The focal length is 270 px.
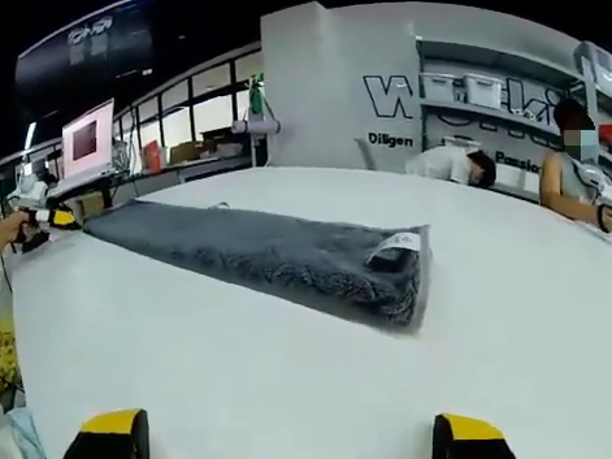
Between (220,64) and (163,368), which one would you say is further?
(220,64)

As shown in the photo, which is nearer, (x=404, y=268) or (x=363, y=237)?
(x=404, y=268)

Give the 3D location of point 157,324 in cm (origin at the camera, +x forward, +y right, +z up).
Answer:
(18.4, -11.8, -7.1)

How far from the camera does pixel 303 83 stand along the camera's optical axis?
8.987 ft

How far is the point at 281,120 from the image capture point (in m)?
2.964

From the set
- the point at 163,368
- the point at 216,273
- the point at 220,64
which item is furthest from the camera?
the point at 220,64

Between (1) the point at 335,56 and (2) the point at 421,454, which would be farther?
(1) the point at 335,56

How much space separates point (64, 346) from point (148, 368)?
0.338 ft

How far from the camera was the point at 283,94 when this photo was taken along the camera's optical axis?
2863mm

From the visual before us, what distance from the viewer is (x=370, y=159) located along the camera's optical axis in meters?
2.736

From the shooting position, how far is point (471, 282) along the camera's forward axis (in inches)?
9.19

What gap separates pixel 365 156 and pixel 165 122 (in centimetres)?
400.5

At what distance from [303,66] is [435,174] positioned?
6.791 ft

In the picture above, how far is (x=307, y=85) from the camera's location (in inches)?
107.35

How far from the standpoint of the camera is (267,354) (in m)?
0.156

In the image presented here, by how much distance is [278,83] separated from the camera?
2841 millimetres

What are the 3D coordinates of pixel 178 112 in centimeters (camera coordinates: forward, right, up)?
(435.3, -225.4, 227.4)

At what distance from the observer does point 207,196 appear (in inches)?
26.77

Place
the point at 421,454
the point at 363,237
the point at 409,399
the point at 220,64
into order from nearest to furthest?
the point at 421,454, the point at 409,399, the point at 363,237, the point at 220,64

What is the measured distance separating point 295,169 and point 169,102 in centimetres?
461.8

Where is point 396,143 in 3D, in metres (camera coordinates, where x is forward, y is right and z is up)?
(2.568, 0.904, 0.893)

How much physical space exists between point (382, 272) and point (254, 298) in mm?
107

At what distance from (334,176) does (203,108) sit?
406.0 centimetres
